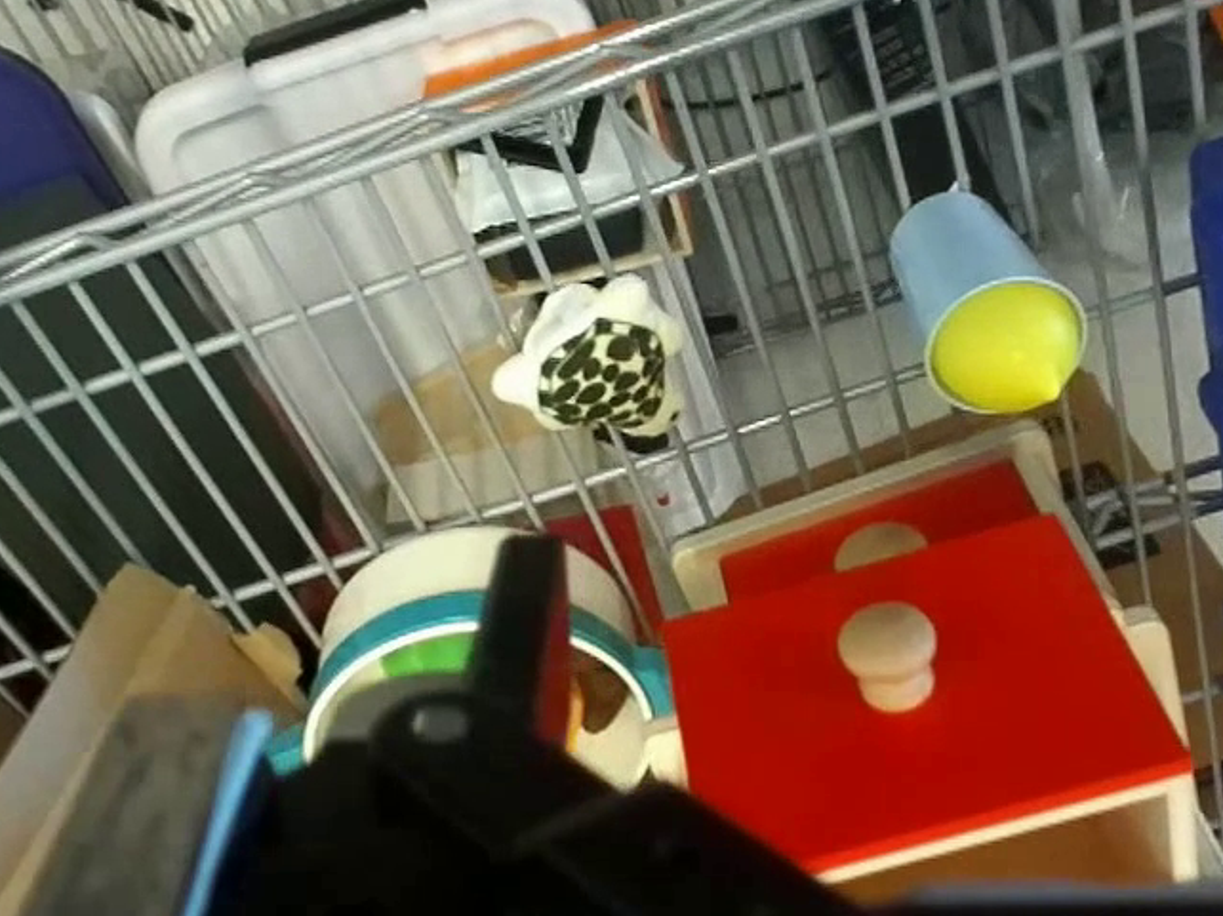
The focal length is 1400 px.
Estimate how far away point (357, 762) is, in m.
0.114
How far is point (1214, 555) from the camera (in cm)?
60.5
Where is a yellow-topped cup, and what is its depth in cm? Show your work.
Position in the image: (995, 311)
Opposite edges: (917, 324), (1053, 279)
Size in pixels = sqrt((1053 - 917)^2 + (324 - 279)^2) = 143 px
Physical size ≈ 4.1 cm
Distance from the camera = focal length * physical size / size in pixels = 1400 * 4.1 / 143 = 40.1 cm
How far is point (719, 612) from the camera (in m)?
0.392
